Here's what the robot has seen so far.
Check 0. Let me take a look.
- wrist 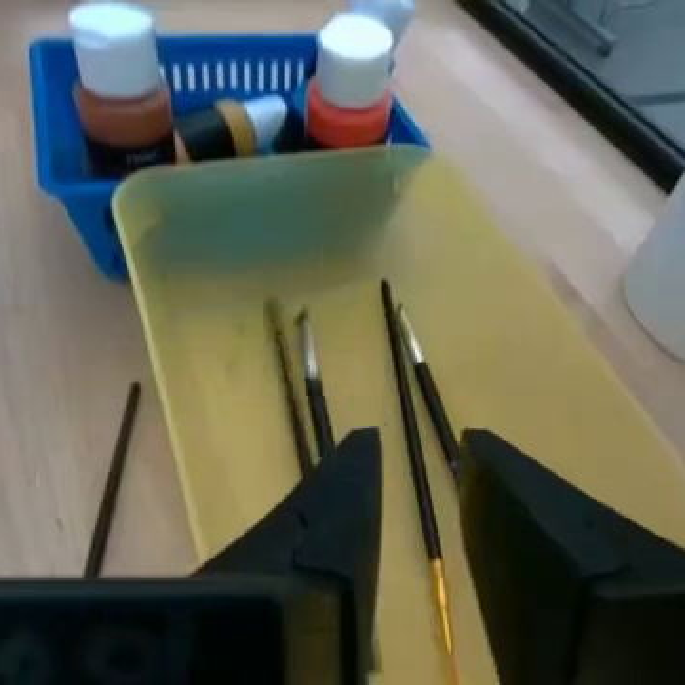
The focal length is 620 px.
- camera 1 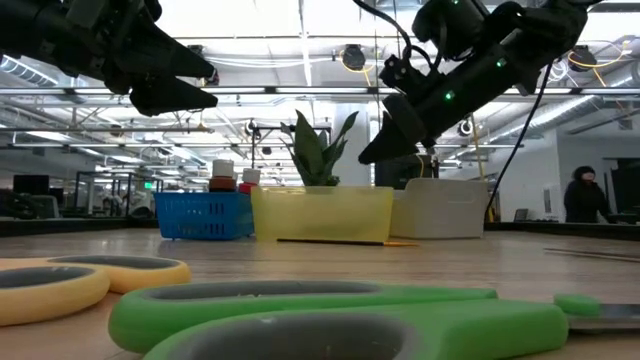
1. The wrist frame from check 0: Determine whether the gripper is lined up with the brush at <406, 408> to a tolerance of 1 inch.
no
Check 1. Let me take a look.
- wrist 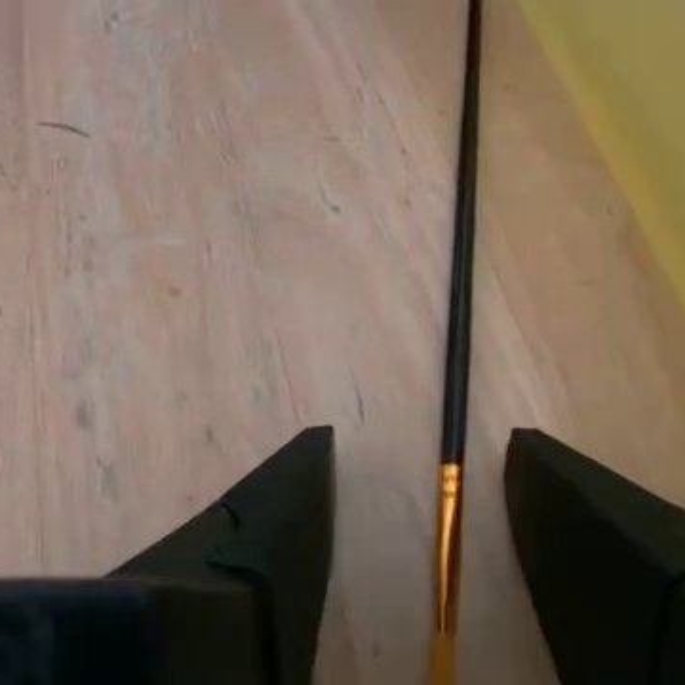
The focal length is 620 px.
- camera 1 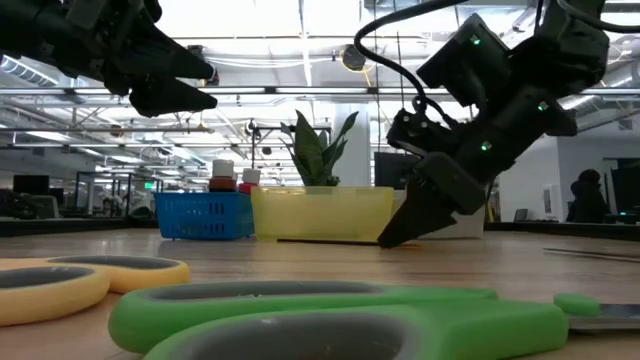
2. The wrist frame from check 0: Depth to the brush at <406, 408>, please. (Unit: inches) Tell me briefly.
The depth of the brush at <406, 408> is 9.5 inches.
